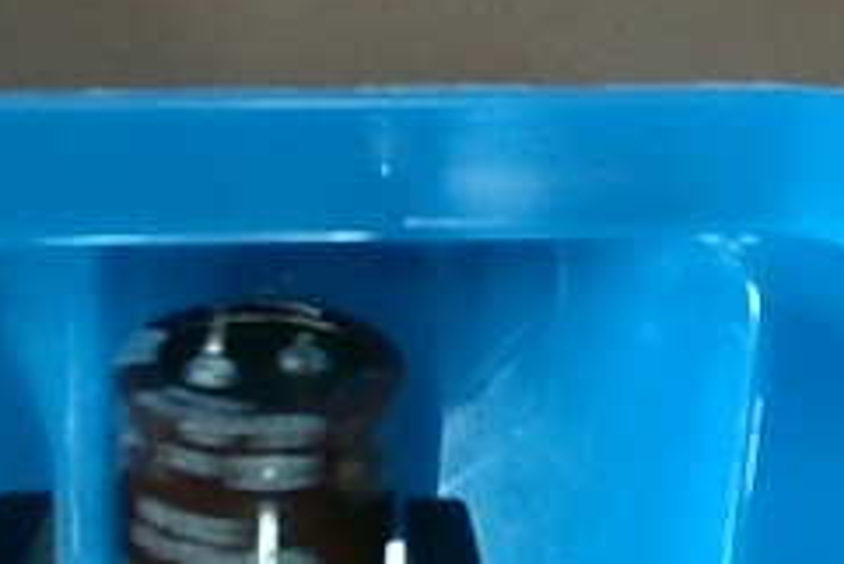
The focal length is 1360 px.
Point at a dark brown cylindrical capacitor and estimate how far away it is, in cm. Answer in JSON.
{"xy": [253, 509], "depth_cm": 13.2}
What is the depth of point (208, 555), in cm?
13.4
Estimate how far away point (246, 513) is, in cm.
13.2
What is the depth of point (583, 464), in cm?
16.4
